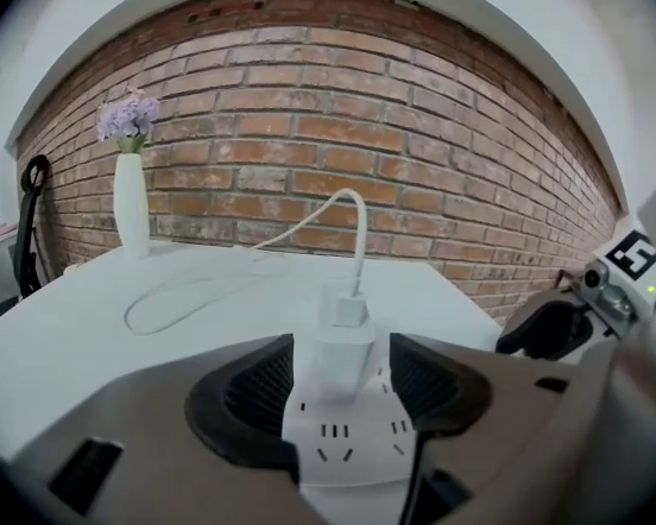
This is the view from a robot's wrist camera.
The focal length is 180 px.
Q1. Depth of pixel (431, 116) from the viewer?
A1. 29.6 cm

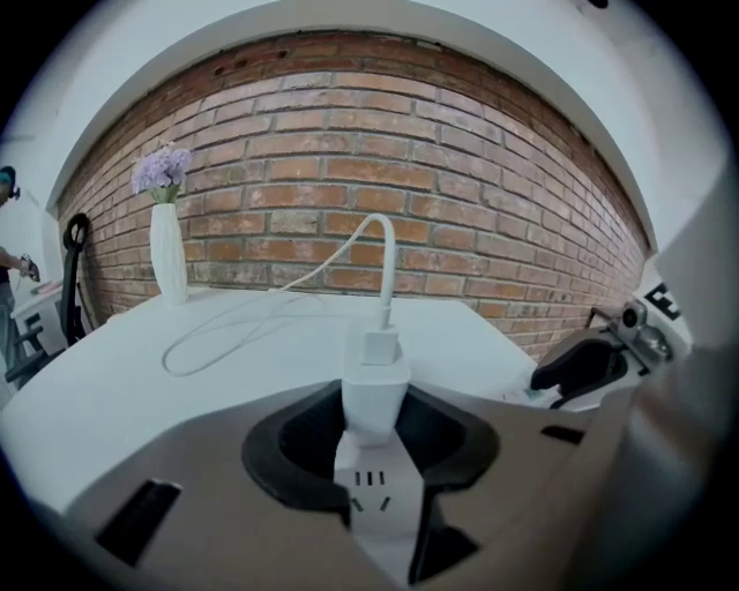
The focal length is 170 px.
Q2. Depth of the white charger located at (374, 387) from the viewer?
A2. 7.6 cm

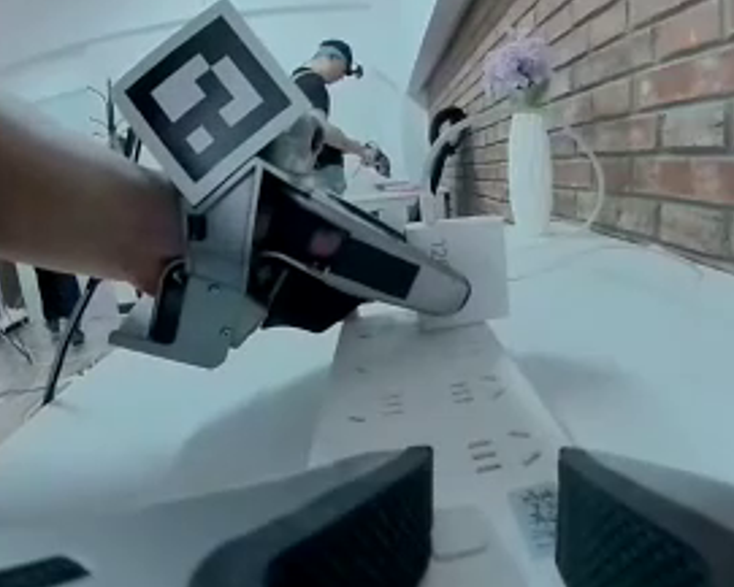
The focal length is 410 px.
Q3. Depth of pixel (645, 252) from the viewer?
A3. 44.7 cm

